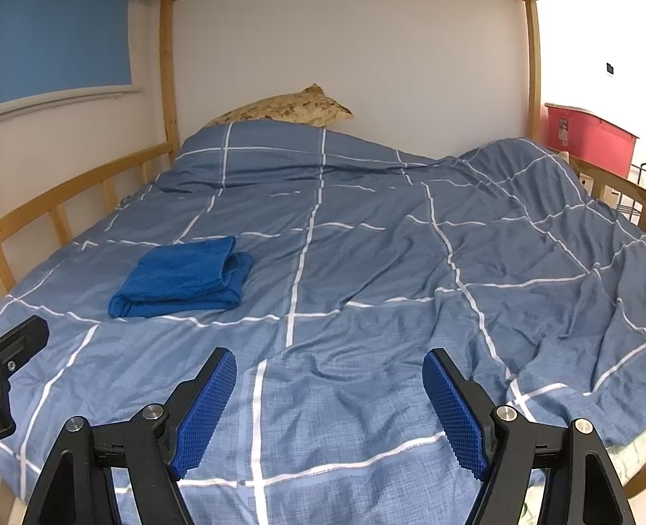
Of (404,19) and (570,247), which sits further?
(404,19)

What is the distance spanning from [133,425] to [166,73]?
1678 millimetres

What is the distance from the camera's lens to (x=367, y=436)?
0.822 ft

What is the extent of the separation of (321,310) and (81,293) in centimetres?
50.1

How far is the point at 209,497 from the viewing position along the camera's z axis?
18.5 cm

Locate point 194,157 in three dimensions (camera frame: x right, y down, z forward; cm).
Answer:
(-45.0, -36.7, 94.1)

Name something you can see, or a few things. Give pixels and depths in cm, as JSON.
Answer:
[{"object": "duvet", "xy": [374, 274], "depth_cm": 54.0}, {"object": "folded pants", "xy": [184, 276], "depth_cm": 45.7}]

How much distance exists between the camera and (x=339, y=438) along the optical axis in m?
0.25

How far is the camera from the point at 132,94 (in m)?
1.06

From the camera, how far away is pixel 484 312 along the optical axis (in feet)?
1.37

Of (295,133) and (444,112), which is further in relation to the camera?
(444,112)

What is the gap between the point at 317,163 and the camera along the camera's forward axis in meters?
1.00

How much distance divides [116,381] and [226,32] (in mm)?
1522

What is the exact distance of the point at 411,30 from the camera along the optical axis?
105.3cm

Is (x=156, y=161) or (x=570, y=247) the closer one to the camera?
(x=570, y=247)

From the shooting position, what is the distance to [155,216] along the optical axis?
0.77m

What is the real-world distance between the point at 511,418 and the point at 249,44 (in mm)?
1580

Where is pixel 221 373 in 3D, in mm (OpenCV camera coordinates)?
(-36, 39, 96)
